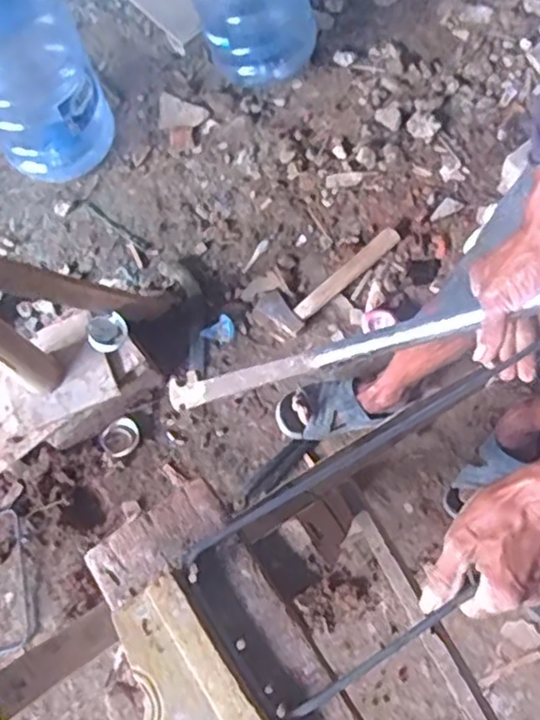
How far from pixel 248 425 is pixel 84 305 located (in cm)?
41.7

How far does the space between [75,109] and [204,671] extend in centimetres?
138.4

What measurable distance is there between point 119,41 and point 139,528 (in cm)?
180.1

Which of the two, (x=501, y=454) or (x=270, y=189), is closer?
(x=501, y=454)

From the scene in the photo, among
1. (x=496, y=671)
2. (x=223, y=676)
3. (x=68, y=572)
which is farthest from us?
(x=68, y=572)

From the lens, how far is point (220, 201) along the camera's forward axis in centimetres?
170.4

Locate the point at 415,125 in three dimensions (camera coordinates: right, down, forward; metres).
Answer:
(0.386, -0.619, 1.782)

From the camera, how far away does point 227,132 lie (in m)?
1.796

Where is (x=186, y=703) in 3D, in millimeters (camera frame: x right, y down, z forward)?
(-61, 254, 485)

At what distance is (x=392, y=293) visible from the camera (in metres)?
1.544

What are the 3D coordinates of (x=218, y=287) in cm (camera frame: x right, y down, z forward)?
(-12.0, -16.8, 158.5)

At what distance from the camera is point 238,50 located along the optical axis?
5.734ft

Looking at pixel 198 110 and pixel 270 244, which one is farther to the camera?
pixel 198 110

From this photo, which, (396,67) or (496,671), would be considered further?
(396,67)

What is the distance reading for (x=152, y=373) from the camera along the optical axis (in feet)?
4.779

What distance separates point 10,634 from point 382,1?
1.968m

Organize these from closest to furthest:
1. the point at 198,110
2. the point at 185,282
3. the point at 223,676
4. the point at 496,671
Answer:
1. the point at 223,676
2. the point at 496,671
3. the point at 185,282
4. the point at 198,110

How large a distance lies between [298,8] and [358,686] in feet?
5.338

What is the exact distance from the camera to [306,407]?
1.291 meters

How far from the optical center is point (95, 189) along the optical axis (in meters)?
1.734

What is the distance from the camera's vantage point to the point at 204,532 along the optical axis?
0.543m

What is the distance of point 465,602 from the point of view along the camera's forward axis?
1.626 feet

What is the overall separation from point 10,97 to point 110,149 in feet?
1.000
